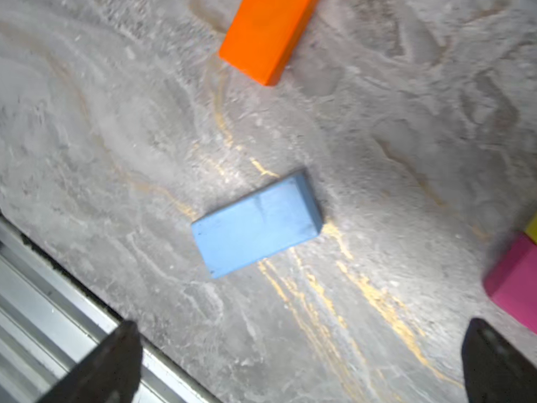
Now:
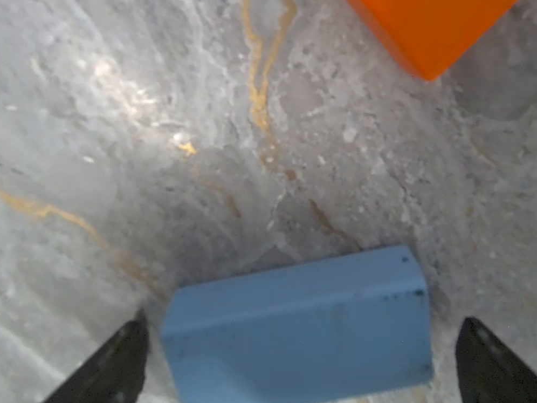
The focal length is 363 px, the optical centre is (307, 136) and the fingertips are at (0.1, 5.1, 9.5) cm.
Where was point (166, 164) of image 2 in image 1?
[189, 155]
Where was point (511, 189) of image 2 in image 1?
[346, 128]
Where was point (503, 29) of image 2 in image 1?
[310, 55]
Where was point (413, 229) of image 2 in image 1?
[303, 162]
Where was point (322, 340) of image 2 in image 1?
[256, 218]
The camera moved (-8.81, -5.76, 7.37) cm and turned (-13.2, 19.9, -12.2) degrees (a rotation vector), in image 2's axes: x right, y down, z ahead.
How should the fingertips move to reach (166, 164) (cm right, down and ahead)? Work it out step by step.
Match in image 1: (189, 155)
Lens distortion: small
Corrected for the turn = (189, 155) rotated by (13.2, -19.9, 12.2) degrees = (27, 18)
Shift in y = 18 - 164 = -146 px
Pixels from centre = 18 - 136 = -118 px
Depth = (focal length * move down - pixels from centre * move ahead) / shift = (363 * (-5.76) - (-118) * 7.37) / (-146) = (-2090.88 - (-869.66)) / (-146) = -1221.22 / (-146) = 8.4 cm
Right of the camera = (x - centre x) * depth / focal length = (166 - 307) * 8.4 / 363 = -3.3 cm
Down from the camera = (y - centre y) * depth / focal length = (164 - 136) * 8.4 / 363 = 0.6 cm
From the fingertips = (right, down, depth) - fingertips = (-3.3, 0.6, 8.4) - (0.1, 5.1, 9.5) = (-3.4, -4.5, -1.1) cm
Is that point where the fingertips would close? no
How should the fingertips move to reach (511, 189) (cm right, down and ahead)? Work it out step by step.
Match in image 1: (346, 128)
Lens distortion: small
Corrected for the turn = (346, 128) rotated by (13.2, -19.9, 12.2) degrees = (228, 36)
Shift in x = 228 - 511 = -283 px
Pixels from centre = 228 - 307 = -79 px
Depth = (focal length * move right - pixels from centre * move ahead) / shift = (363 * (-8.81) - (-79) * 7.37) / (-283) = (-3198.03 - (-582.23)) / (-283) = -2615.8 / (-283) = 9.2 cm
Right of the camera ≈ 5.2 cm
Down from the camera ≈ 1.2 cm
From the fingertips = (right, down, depth) - fingertips = (5.2, 1.2, 9.2) - (0.1, 5.1, 9.5) = (5.1, -3.9, -0.3) cm
Is that point where the fingertips would close? no
